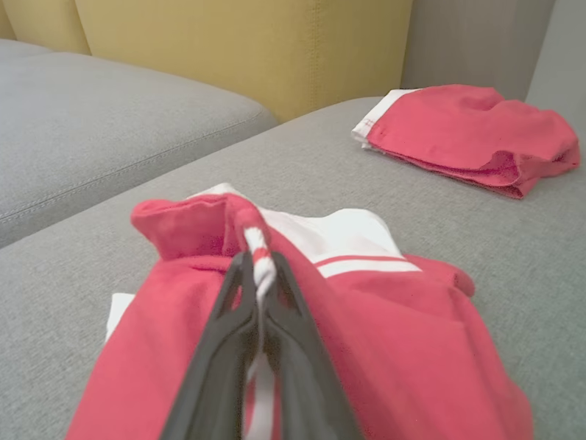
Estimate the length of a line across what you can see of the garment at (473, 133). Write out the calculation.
Physical size ≈ 18.1 cm
Edge pixels: (379, 102), (575, 167)
Size in the image = √((575 - 379)² + (167 - 102)²) = 206 px
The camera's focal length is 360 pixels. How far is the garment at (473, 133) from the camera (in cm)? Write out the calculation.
Distance from the camera = focal length · physical size / size in the image = 360 · 18.1 / 206 = 31.6 cm
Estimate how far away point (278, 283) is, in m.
0.093
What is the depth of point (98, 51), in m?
1.272
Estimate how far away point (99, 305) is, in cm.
21.1
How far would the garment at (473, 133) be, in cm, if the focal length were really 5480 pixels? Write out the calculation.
Distance from the camera = focal length · physical size / size in the image = 5480 · 18.1 / 206 = 481.5 cm
